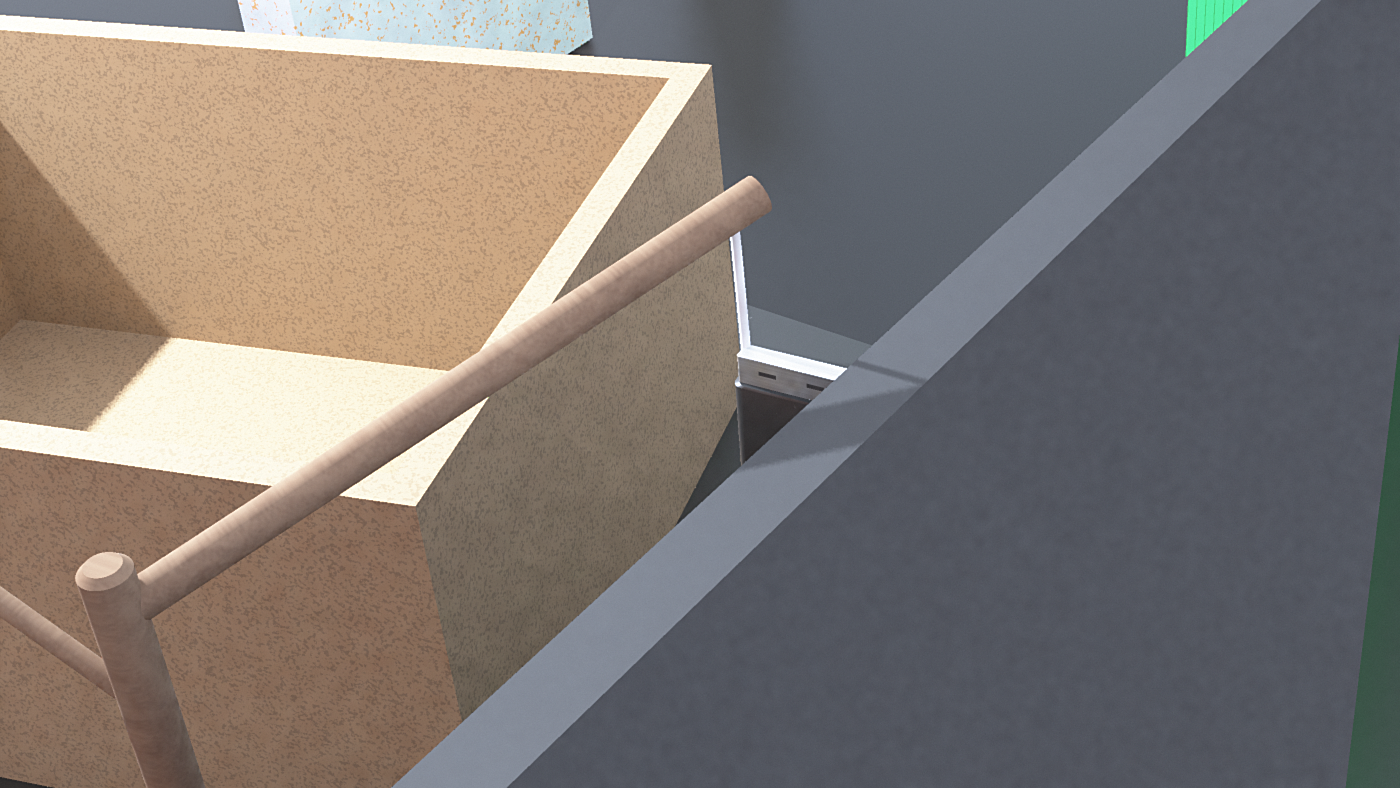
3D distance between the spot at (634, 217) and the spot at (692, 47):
205 cm
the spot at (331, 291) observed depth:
102 cm
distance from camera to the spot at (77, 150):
102 cm
